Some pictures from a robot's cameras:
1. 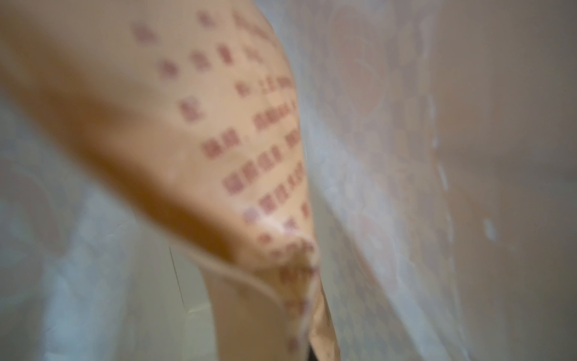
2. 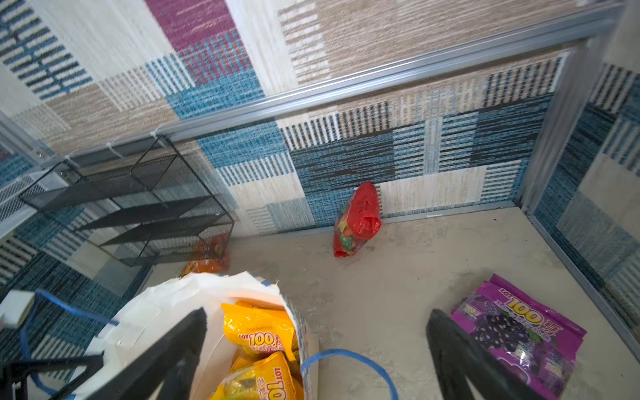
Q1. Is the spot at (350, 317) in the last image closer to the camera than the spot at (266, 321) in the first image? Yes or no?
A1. no

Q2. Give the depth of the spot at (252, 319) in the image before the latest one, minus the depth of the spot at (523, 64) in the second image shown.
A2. -13.1 in

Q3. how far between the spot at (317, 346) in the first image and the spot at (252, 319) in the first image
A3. 1.2 in

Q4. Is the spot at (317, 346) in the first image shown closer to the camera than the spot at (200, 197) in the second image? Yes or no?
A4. yes

